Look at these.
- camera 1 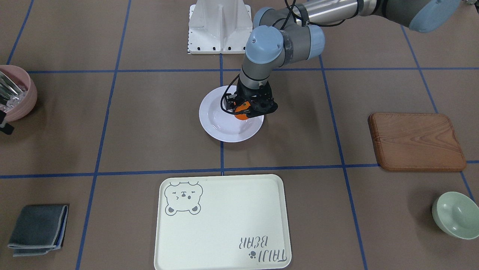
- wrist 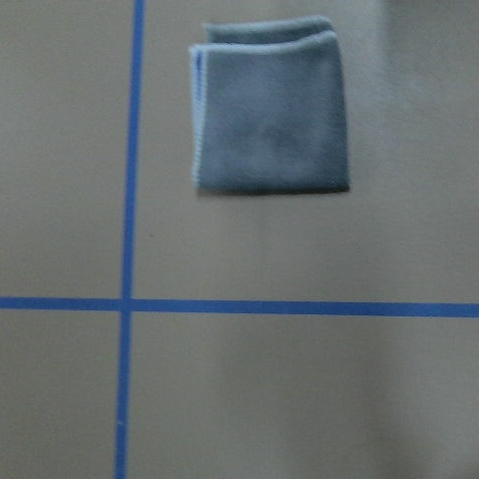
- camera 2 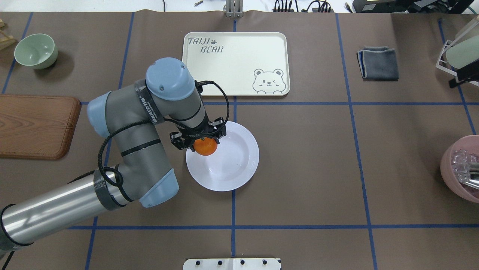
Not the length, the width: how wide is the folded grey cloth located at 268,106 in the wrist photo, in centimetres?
around 13.7 cm
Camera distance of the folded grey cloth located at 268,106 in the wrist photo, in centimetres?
around 40.0 cm
